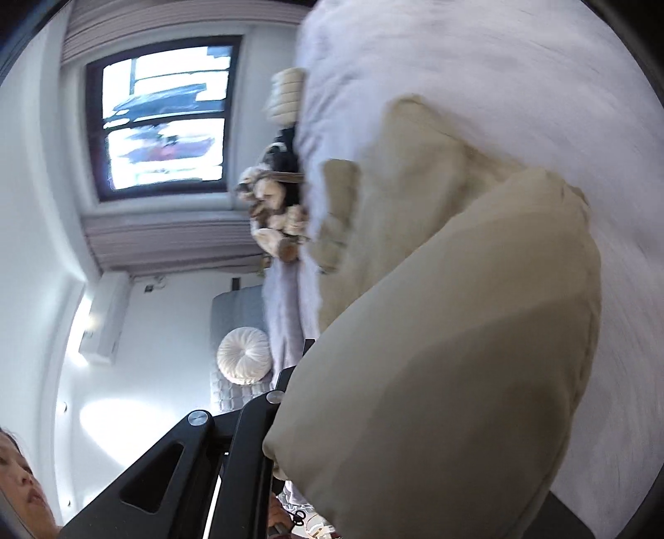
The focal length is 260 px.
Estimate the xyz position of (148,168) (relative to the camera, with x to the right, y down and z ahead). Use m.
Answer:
(-1.515, -0.993, 1.642)

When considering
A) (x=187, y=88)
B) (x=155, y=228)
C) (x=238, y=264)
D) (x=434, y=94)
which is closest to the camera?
(x=434, y=94)

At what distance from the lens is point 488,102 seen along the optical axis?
0.159 m

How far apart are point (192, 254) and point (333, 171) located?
206.3 centimetres

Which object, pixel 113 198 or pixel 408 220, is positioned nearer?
pixel 408 220

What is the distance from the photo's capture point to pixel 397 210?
26.8 cm

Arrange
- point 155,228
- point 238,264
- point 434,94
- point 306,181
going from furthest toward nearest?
point 238,264 → point 155,228 → point 306,181 → point 434,94

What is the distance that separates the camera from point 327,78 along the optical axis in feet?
1.849

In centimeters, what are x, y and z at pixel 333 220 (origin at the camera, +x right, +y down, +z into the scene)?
(1.5, -11.3, 44.7)

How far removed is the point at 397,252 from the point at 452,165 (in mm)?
117

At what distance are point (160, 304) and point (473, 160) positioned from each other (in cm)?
236.2

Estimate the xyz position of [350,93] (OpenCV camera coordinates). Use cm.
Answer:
(5.6, -42.1, 44.9)

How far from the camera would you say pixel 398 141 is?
24.4 cm

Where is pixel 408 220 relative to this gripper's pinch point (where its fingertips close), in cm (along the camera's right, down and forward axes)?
(8.6, -10.2, 12.4)

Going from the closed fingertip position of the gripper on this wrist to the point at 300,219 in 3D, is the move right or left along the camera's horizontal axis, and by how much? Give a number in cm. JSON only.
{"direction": "left", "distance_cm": 8.3}

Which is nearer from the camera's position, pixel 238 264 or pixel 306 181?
pixel 306 181

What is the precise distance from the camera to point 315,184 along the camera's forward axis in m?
0.728

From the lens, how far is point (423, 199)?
0.747ft

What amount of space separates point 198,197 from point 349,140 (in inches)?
72.55

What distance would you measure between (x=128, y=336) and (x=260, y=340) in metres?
1.225

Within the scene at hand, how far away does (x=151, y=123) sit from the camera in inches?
53.30

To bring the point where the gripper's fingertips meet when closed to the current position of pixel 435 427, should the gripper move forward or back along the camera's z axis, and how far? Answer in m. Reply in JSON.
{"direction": "back", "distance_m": 0.086}

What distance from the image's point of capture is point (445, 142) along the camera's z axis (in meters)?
0.193

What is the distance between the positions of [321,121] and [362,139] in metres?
0.308

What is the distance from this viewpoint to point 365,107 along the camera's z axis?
1.294 feet

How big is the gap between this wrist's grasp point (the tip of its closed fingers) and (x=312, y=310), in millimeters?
705

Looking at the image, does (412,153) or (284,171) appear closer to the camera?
(412,153)
